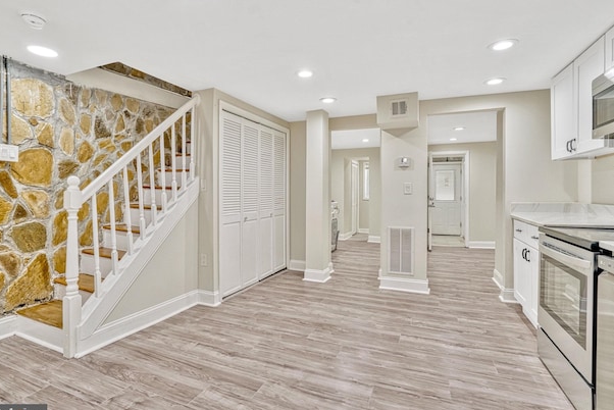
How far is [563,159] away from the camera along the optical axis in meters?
3.15

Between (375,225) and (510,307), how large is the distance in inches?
185

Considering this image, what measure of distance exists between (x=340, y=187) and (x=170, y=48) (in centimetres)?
624

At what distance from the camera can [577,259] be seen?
172 centimetres

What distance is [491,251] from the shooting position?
6579 mm

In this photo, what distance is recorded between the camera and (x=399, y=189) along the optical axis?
4005 millimetres

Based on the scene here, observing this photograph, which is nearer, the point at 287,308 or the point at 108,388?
the point at 108,388

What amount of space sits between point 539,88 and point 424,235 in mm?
1935

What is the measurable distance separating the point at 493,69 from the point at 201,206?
10.2 ft

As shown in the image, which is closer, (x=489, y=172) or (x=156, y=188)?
(x=156, y=188)

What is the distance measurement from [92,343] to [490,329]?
3.22 metres

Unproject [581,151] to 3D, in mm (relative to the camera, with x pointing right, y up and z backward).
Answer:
(2241, 435, -2677)

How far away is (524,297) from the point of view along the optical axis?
3012mm

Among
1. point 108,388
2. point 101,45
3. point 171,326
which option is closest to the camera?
point 108,388

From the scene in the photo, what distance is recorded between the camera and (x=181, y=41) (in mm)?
2383

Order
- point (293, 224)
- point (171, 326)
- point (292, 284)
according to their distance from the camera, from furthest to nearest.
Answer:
point (293, 224) > point (292, 284) > point (171, 326)

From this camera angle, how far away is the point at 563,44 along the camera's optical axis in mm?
2463

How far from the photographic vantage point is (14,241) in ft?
8.85

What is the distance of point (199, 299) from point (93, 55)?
2.44m

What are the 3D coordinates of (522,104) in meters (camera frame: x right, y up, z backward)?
(2.32, 1.08, -3.54)

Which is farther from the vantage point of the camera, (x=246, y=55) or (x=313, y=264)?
(x=313, y=264)

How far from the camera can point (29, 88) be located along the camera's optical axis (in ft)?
9.09

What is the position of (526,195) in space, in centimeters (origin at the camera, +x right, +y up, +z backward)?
(236, 10, -351)
